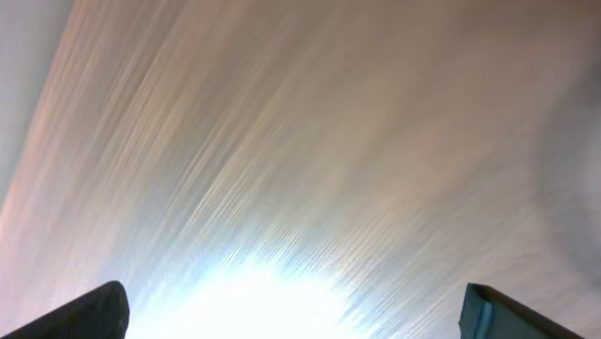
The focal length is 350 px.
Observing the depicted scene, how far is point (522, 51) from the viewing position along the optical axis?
0.192 metres

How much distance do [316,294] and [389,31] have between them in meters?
0.185

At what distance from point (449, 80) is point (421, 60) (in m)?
0.021

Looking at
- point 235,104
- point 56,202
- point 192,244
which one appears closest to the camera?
point 235,104

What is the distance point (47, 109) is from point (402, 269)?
1.320 feet

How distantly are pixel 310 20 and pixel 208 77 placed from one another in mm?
96

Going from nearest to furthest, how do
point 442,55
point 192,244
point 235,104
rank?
point 442,55, point 235,104, point 192,244

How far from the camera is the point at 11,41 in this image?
13.99 inches

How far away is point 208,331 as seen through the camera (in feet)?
0.980

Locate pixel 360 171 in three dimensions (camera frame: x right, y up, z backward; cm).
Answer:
(4.0, -0.1, -23.5)

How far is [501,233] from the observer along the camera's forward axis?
200 mm

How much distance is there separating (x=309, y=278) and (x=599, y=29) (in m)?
0.221

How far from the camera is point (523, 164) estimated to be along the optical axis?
7.64 inches

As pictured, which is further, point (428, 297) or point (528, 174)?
point (428, 297)

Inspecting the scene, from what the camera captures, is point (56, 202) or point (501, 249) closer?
point (501, 249)

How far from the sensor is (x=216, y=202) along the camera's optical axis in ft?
0.949

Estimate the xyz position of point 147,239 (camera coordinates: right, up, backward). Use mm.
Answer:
(-142, -65, -327)

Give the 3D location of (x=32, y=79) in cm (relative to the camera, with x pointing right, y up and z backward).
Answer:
(-29.8, 10.1, -38.9)

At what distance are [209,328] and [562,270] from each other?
258mm

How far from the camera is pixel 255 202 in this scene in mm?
273

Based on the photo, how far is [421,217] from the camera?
21.9cm

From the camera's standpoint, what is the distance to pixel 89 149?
0.358 m

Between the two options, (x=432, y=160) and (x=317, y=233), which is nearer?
(x=432, y=160)
